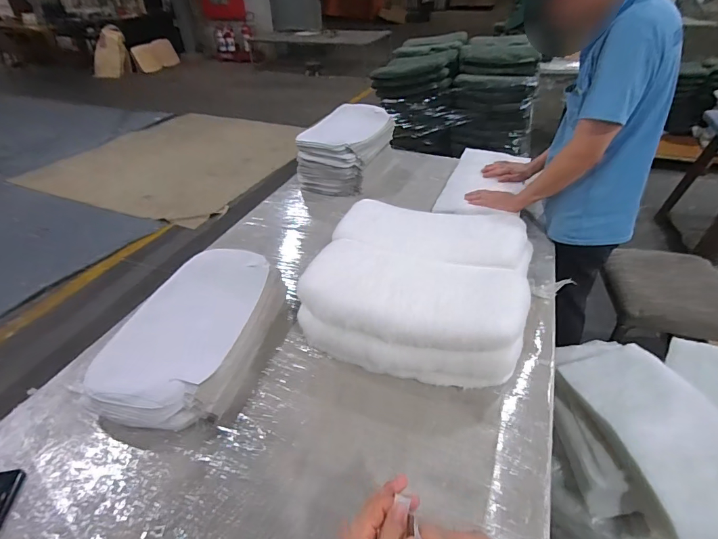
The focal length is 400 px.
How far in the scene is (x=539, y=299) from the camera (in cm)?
100.5

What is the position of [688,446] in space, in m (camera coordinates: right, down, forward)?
(0.762, 0.409, 0.937)

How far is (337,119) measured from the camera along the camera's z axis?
5.302 feet

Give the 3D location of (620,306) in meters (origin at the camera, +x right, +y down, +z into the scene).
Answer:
(0.960, 0.136, 1.488)

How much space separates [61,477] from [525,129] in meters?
2.40

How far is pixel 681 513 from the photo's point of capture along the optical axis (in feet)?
2.93

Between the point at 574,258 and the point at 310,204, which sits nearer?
the point at 574,258

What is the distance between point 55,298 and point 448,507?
7.957 ft

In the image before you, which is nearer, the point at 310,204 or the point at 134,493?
the point at 134,493

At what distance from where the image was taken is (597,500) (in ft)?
3.48

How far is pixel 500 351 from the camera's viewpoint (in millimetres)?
745

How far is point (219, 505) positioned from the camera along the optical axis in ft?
2.18

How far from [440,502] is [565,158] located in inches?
35.16

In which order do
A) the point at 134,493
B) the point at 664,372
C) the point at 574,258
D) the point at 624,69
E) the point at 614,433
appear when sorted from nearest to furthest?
1. the point at 134,493
2. the point at 624,69
3. the point at 614,433
4. the point at 664,372
5. the point at 574,258

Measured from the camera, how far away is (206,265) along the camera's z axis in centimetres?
100.5

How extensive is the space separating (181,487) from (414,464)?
0.40 meters

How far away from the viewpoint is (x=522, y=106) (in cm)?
216.5

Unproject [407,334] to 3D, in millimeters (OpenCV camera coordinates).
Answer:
(94, 124, 778)

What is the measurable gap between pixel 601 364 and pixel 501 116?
160.6 centimetres

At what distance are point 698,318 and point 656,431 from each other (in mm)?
601

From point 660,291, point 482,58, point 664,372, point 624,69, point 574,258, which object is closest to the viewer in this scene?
point 624,69

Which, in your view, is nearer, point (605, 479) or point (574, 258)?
point (605, 479)

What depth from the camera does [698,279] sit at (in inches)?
59.83
